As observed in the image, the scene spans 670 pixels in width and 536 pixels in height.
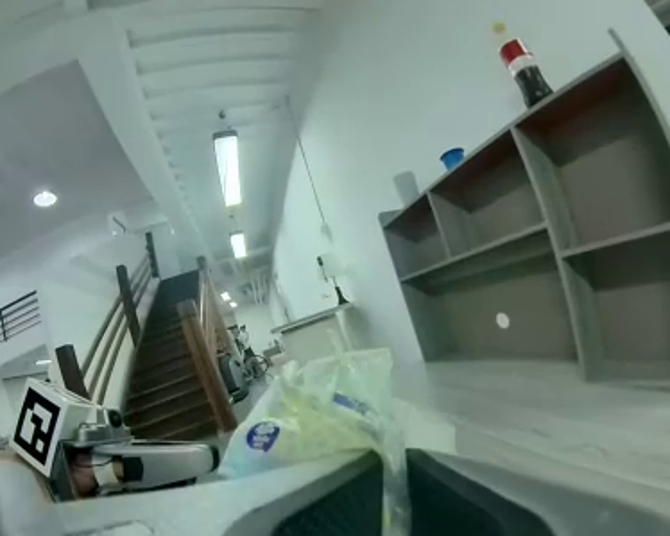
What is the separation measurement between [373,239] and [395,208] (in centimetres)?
27.8

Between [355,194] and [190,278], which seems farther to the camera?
[190,278]

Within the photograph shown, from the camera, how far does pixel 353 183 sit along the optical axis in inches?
58.34

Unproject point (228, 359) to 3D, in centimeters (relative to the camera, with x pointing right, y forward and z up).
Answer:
(-151.1, 362.4, -121.1)

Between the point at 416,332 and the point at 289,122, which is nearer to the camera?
the point at 416,332

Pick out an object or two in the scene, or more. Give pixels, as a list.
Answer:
- pack [310, 406]

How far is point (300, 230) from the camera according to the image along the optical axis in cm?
286.0

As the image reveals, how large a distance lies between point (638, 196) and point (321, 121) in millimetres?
1761

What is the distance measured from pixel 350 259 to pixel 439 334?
90.0 centimetres

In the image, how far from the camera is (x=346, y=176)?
1.546 meters

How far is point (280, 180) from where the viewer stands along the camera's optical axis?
309.1 centimetres

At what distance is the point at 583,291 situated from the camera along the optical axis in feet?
1.343

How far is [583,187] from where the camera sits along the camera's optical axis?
42.4cm

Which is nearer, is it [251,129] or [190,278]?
[251,129]

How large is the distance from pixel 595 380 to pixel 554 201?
384mm

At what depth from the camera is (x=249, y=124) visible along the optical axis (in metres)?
2.530

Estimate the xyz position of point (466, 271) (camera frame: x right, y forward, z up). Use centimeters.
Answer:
(42.4, 81.2, -0.3)

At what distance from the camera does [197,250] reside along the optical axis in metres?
4.413
